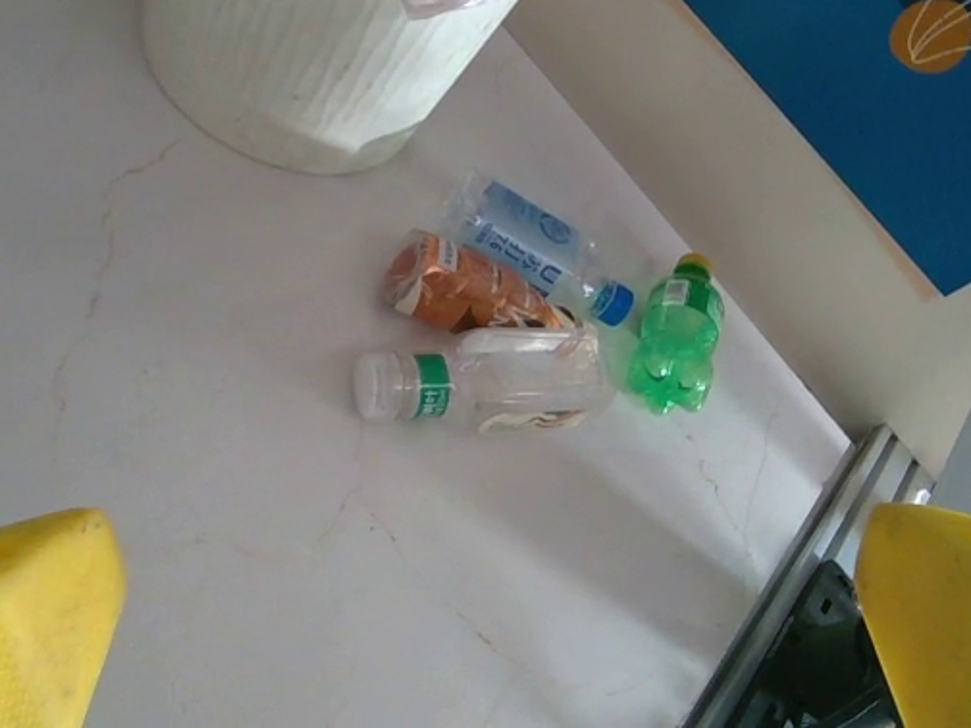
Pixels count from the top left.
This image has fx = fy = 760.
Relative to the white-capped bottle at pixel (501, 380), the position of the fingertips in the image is lower.
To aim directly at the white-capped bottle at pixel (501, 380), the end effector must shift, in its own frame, down.
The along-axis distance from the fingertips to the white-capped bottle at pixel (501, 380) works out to 32.0 cm.
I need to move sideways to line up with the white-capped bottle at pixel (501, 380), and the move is 1.3 cm to the right.
